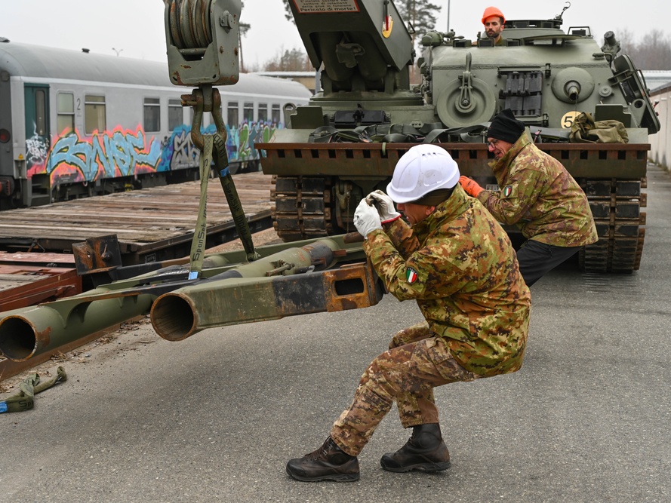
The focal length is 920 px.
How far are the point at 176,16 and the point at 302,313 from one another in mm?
1970

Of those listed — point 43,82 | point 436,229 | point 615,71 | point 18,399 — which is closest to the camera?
point 436,229

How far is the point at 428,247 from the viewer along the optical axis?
4.18 m

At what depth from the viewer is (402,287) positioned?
13.7 ft

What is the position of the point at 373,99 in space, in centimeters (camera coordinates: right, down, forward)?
(46, -180, 1092)

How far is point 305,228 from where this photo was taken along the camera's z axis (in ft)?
33.1

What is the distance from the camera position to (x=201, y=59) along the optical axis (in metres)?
5.54

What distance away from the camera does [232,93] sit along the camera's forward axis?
25.0 meters

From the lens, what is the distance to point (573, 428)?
208 inches

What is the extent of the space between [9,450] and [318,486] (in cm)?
173

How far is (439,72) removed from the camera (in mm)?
10767

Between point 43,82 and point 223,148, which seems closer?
point 223,148

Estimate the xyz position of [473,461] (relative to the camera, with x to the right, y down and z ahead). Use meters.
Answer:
(0.72, 1.10, 4.82)

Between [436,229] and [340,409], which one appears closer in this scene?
[436,229]

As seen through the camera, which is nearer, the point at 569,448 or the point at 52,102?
the point at 569,448

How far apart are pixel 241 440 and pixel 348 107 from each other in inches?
255

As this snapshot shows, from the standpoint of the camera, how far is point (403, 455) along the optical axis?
4.66 meters

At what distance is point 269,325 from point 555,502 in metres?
4.00

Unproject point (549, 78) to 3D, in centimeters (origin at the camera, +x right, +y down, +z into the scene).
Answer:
(246, -200, 1057)

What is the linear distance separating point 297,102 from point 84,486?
27.4 m

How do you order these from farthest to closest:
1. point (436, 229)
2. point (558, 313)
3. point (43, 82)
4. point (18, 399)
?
1. point (43, 82)
2. point (558, 313)
3. point (18, 399)
4. point (436, 229)

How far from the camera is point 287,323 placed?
8021mm

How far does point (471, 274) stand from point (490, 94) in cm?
669
